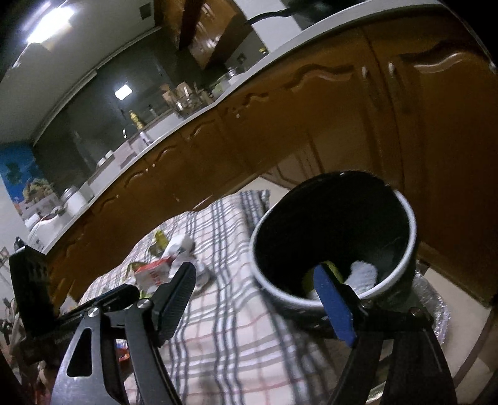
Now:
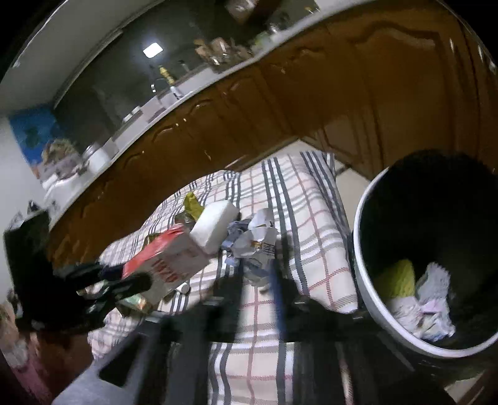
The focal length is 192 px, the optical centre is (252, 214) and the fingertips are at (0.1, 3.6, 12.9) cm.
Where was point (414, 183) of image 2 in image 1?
[307, 202]
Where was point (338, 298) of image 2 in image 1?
[242, 280]
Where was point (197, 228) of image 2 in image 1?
[165, 255]
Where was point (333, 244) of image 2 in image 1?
[243, 250]
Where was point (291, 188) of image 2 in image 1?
[228, 220]
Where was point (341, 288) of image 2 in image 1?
[244, 273]
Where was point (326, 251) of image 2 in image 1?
[240, 255]
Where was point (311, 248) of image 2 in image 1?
[234, 255]
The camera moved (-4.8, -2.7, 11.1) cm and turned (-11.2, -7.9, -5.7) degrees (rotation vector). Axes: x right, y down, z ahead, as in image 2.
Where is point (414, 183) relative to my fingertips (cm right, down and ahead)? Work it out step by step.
Match in image 1: (307, 202)
Lens distortion: too large to triangulate
Depth by eye: about 14.9 cm
Right of the camera: about 17.3 cm
Down from the camera: about -3.4 cm
Offset = (right, down, depth) - fingertips = (17.3, -3.4, 14.9) - (0.1, 3.6, 12.9) = (17.2, -7.0, 2.0) cm
Between the fingers? no
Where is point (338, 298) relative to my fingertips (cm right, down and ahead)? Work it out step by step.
Match in image 1: (242, 280)
Lens distortion: too large to triangulate
Depth by eye: about 12.0 cm
Right of the camera: about 6.2 cm
Down from the camera: about 6.1 cm
Offset = (right, down, depth) - fingertips = (6.2, 6.1, 12.0) - (0.1, 3.6, 12.9) = (6.1, 2.5, -0.9) cm
Between the fingers? no
